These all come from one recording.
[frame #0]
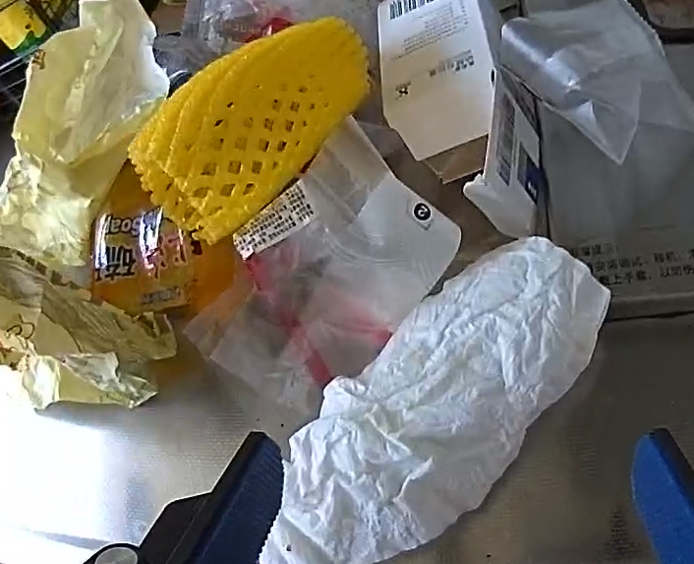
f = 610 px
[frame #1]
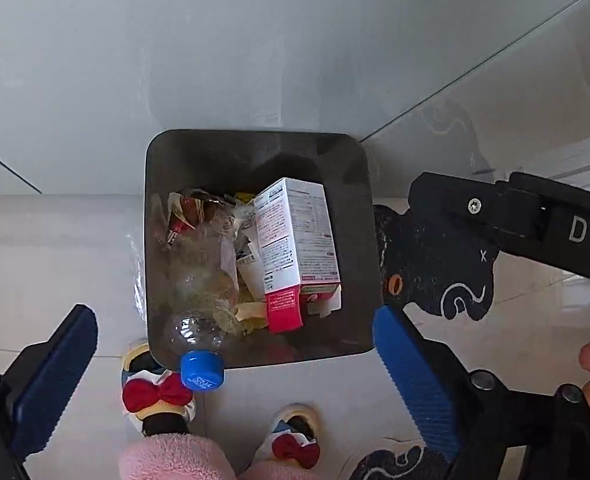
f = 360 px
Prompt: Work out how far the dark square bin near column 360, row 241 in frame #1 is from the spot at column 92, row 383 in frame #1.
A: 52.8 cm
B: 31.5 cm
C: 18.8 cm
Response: A

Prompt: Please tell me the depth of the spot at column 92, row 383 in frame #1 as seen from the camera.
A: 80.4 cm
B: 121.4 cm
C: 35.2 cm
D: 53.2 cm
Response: D

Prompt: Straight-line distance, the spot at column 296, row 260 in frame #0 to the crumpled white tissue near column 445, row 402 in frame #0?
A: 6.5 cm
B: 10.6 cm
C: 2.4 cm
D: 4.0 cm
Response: A

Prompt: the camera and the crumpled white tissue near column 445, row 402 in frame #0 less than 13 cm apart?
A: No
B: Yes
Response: A

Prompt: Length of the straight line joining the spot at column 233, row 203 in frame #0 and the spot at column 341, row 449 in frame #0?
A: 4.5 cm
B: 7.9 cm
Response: B

